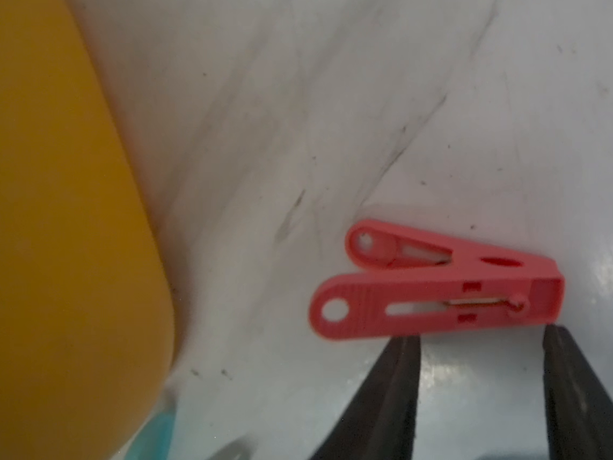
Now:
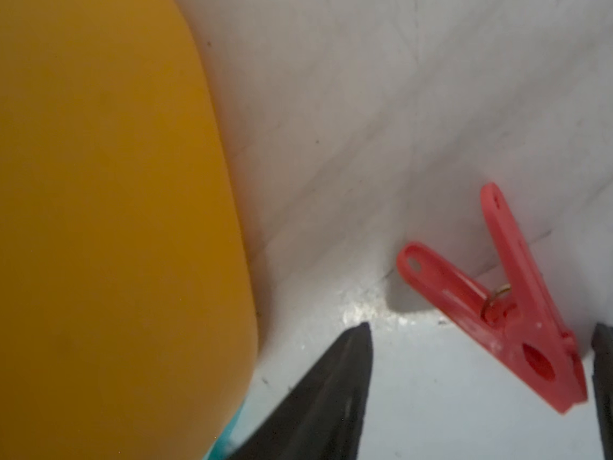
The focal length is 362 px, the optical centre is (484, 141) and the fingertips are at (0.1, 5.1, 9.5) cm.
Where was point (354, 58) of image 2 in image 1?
out of view
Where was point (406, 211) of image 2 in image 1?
[304, 121]
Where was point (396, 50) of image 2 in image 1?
out of view
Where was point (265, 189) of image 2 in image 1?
[161, 142]
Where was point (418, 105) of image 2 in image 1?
[293, 7]
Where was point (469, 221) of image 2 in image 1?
[367, 113]
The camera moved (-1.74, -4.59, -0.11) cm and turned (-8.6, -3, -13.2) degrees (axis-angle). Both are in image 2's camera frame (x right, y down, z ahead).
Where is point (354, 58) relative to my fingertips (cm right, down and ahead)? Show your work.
In image 1: out of view, so can't triangulate
Estimated depth ~ 8.8 cm
Right of the camera = (x - centre x) * depth / focal length = (354 - 484) * 8.8 / 362 = -3.2 cm
Down from the camera = (y - centre y) * depth / focal length = (58 - 141) * 8.8 / 362 = -2.0 cm
Offset = (right, down, depth) - fingertips = (-3.2, -2.0, 8.8) - (0.1, 5.1, 9.5) = (-3.3, -7.1, -0.7) cm
Between the fingers? no
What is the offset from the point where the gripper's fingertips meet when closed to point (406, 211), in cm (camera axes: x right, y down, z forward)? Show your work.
In image 1: (304, 121)
Lens distortion: small
With the camera's turn undone = (304, 121) rotated by (8.6, 3, 13.2) degrees = (338, 28)
Shift in y = 28 - 211 = -183 px
Pixels from centre = 28 - 141 = -113 px
Depth = (focal length * move down - pixels from centre * move ahead) / shift = (362 * (-4.59) - (-113) * (-0.11)) / (-183) = (-1661.58 - 12.43) / (-183) = -1674.01 / (-183) = 9.1 cm
Right of the camera ~ -2.0 cm
Down from the camera ~ 1.6 cm
Offset = (right, down, depth) - fingertips = (-2.0, 1.6, 9.1) - (0.1, 5.1, 9.5) = (-2.1, -3.5, -0.4) cm
Between the fingers? no
